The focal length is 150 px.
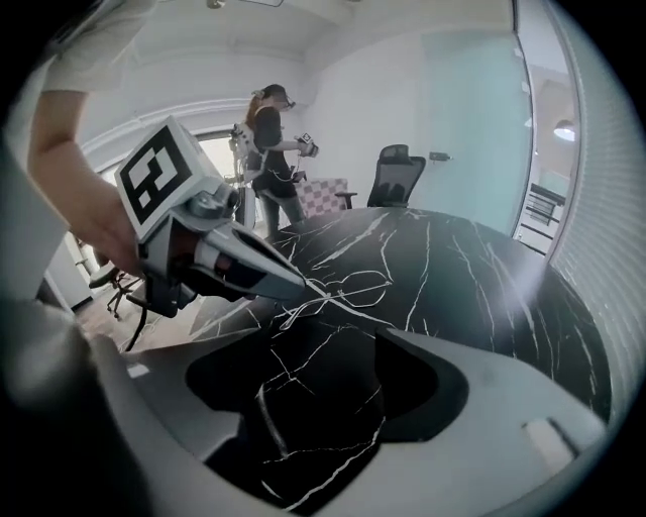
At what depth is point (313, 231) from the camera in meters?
0.402

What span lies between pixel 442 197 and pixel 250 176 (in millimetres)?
1668

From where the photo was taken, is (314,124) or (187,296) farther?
(314,124)

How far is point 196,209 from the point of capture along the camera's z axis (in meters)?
0.097

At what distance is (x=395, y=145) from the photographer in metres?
1.093

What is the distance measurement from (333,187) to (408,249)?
1.305 metres

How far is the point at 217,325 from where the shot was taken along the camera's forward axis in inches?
6.51

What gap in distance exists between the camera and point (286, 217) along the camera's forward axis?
1.300 metres

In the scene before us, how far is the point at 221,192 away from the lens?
12.3 cm

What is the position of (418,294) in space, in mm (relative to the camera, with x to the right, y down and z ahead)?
(131, 52, 185)

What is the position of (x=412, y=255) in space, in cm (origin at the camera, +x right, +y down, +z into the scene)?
(17.1, 0.0, 26.4)

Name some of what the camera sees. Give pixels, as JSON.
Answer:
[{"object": "glasses", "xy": [333, 295]}]

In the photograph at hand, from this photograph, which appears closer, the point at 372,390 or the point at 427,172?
the point at 372,390

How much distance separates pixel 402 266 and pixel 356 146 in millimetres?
2014

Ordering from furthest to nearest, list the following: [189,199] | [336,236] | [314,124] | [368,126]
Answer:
1. [314,124]
2. [368,126]
3. [336,236]
4. [189,199]

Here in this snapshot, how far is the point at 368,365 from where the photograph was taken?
0.396 feet

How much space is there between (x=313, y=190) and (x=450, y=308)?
4.448 ft

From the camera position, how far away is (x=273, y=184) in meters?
1.044
